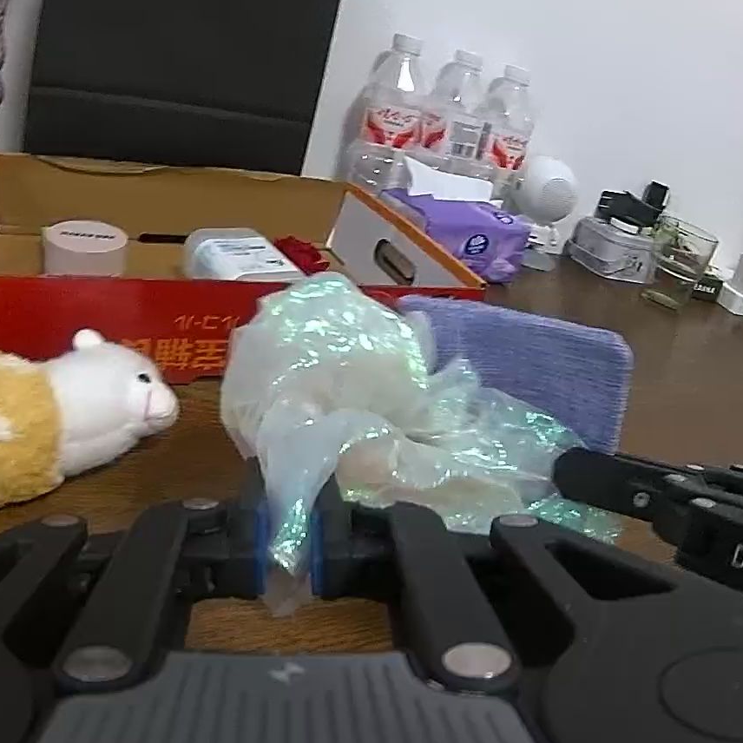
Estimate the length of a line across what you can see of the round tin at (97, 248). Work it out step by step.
Actual size ~ 5.6 cm
Endpoints: (42, 248), (128, 248)
Size in pixels = 128 - 42 = 86 px
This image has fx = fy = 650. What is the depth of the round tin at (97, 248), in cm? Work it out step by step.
Depth = focal length * actual size / size in pixels = 650 * 5.6 / 86 = 42.3 cm
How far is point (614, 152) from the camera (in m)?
0.792
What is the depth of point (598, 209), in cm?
82.7
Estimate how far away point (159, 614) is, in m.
0.068
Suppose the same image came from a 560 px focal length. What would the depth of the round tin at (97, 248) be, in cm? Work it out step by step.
Depth = focal length * actual size / size in pixels = 560 * 5.6 / 86 = 36.5 cm
